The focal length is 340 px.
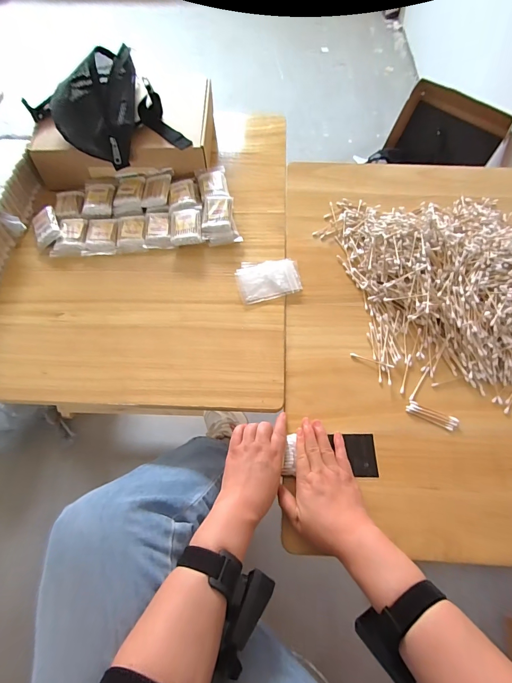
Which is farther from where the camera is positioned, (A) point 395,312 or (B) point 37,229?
(B) point 37,229

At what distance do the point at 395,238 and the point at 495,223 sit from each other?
0.19 meters

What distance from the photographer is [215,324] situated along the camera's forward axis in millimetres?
596

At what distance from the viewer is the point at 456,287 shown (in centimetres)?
56.6

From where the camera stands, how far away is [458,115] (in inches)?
46.36

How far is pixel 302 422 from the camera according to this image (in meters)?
0.51

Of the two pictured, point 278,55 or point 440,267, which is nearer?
point 440,267

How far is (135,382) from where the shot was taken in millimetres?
546

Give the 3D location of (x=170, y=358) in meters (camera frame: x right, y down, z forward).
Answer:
(-0.141, 0.028, 0.565)

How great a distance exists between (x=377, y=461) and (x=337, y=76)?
2.23 m

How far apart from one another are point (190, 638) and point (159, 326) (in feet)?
1.39

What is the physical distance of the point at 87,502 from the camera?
38.9cm

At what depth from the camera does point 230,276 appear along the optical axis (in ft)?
2.12

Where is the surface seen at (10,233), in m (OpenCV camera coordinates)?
(-0.487, -0.215, 0.678)

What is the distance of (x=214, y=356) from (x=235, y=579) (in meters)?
0.31

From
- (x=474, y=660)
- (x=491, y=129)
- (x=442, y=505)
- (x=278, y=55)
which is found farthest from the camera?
(x=278, y=55)

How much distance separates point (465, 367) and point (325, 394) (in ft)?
0.75

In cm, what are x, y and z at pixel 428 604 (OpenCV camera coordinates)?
(16.8, 25.6, 33.3)

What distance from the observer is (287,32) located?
211.1 cm

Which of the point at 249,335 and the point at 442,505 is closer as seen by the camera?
the point at 442,505

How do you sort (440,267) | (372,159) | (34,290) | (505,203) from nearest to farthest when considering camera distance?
(440,267) → (34,290) → (505,203) → (372,159)

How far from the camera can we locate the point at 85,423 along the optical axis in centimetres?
102.2

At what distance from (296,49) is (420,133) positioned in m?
1.32
